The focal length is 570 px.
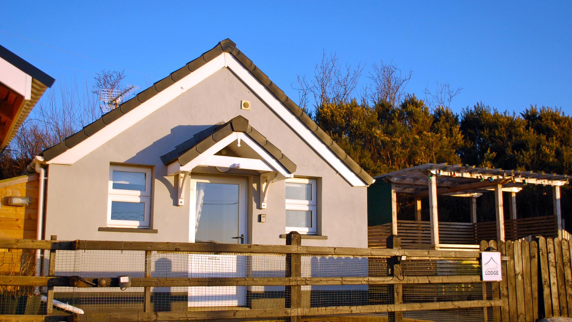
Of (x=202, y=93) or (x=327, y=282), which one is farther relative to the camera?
(x=202, y=93)

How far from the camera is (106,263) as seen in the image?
8.49 meters

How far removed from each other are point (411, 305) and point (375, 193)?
9.00 m

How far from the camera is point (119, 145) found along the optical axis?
9.52 metres

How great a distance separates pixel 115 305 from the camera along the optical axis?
7.51 meters

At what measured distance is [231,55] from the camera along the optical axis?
1081cm

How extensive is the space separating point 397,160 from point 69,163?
55.3ft

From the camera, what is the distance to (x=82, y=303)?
8.01 m

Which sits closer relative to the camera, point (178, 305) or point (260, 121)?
point (178, 305)

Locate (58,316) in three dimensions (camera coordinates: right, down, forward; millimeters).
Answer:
(-2329, 1590, 5838)

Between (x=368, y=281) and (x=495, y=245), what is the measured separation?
2.64 meters

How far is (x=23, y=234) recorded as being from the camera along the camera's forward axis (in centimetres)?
889

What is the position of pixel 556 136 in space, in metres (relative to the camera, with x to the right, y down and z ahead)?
(12.00, -1.11, 25.22)

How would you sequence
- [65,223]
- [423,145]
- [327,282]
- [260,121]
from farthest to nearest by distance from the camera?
[423,145] > [260,121] > [65,223] > [327,282]

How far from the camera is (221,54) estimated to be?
10.7 meters

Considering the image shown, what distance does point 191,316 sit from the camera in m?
6.44

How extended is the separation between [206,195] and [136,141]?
1.60m

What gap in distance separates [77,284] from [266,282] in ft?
7.16

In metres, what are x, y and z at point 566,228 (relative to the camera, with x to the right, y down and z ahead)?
(10.96, 2.62, 22.19)

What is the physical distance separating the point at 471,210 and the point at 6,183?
15.2m

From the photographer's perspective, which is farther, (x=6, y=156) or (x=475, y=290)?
(x=6, y=156)

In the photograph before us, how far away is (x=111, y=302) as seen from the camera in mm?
7549

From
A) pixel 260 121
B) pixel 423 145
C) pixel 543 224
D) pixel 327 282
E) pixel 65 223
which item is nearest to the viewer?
pixel 327 282
